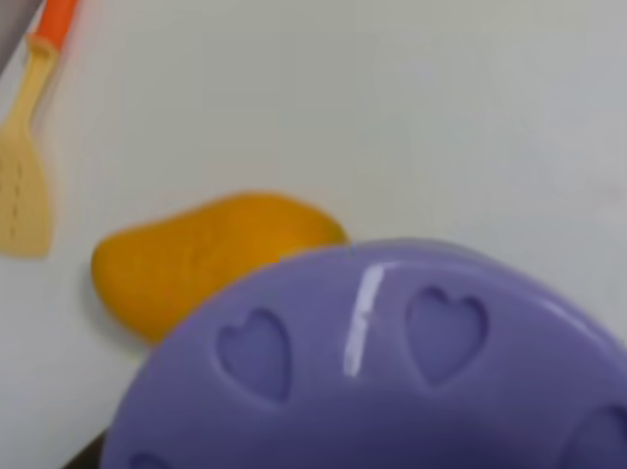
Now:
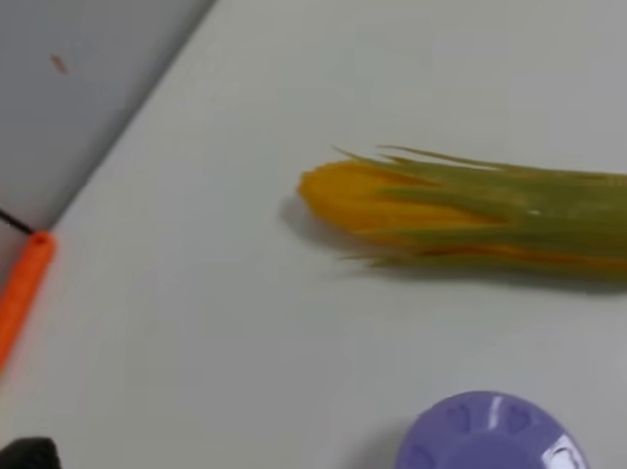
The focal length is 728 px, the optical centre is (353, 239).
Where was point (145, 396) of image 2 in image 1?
[256, 69]
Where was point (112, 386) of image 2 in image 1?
[224, 63]
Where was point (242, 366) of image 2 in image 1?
[340, 39]
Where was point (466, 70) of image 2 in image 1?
out of view
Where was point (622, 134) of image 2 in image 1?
out of view
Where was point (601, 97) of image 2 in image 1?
out of view
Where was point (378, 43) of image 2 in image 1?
out of view
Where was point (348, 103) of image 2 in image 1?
out of view
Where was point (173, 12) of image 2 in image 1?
out of view
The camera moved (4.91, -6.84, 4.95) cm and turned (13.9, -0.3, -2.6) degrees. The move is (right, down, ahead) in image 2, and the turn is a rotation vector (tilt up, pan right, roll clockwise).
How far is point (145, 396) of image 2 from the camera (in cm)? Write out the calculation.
Match in image 1: (256, 69)
Lens distortion: small
With the camera's turn undone = (256, 69) rotated by (-13.9, 0.3, 2.6) degrees = (266, 245)
Disparity in y = 245 − 396 = -151 px
Pixels from centre = 245 − 239 = 6 px
Depth = (focal length × move down − pixels from centre × move ahead) ÷ disparity = (728 × (-6.84) − 6 × 4.95) ÷ (-151) = (-4979.52 − 29.7) ÷ (-151) = -5009.22 ÷ (-151) = 33.2 cm
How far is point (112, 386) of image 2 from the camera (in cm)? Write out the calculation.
Match in image 1: (224, 63)
Lens distortion: small
With the camera's turn undone = (224, 63) rotated by (-13.9, 0.3, 2.6) degrees = (236, 238)
Disparity in y = 238 − 386 = -148 px
Pixels from centre = 238 − 239 = -1 px
Depth = (focal length × move down − pixels from centre × move ahead) ÷ disparity = (728 × (-6.84) − (-1) × 4.95) ÷ (-148) = (-4979.52 − (-4.95)) ÷ (-148) = -4974.57 ÷ (-148) = 33.6 cm
